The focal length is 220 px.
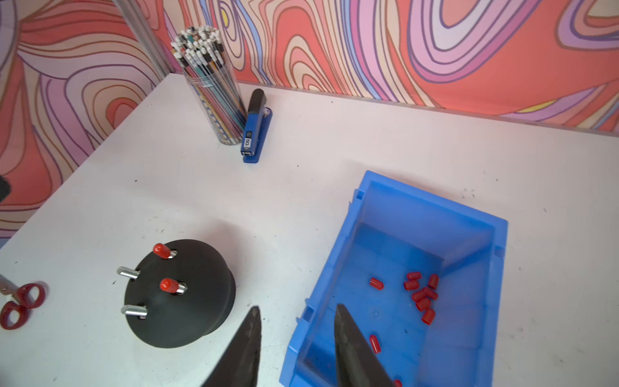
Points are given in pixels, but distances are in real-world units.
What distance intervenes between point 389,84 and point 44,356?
0.772 metres

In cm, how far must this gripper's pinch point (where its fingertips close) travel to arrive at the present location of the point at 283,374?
16.9

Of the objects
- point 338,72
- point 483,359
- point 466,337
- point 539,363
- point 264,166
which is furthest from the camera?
point 338,72

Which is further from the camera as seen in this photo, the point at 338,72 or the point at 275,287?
the point at 338,72

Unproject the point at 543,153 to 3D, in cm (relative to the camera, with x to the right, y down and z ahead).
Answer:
(45.1, -6.8, 39.9)

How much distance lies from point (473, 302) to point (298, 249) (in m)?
0.227

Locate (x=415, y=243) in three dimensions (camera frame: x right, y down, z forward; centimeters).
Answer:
(17.8, 7.2, 33.1)

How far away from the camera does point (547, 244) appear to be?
12.68 inches

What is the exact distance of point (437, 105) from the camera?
0.502m

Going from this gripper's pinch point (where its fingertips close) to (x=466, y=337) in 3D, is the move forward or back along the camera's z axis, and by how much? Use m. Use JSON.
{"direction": "forward", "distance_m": 0.113}

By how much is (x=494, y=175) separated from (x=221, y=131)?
53.3cm

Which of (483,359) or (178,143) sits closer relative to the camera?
(483,359)

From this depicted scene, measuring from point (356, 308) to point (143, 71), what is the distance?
31.53 inches

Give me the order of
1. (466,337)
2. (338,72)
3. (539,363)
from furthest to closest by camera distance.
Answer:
(338,72)
(539,363)
(466,337)

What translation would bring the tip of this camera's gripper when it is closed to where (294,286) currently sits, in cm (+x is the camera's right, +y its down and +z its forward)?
(-0.8, 8.2, 23.6)

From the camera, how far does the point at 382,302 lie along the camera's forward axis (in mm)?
305

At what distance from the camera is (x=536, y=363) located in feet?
0.849

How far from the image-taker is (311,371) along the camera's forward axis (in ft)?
0.834

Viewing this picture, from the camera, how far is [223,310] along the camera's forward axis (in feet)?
0.913

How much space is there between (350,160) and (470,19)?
0.299 meters

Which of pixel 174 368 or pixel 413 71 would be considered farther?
pixel 413 71

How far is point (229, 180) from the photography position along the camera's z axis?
17.53 inches

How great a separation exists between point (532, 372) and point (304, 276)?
29.0 cm

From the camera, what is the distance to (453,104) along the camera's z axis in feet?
1.599

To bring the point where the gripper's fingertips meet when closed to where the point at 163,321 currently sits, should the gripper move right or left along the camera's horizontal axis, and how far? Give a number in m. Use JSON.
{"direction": "left", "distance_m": 0.150}

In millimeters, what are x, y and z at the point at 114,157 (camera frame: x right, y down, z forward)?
(-437, -79, 514)

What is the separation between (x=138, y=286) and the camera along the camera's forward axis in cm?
24.1
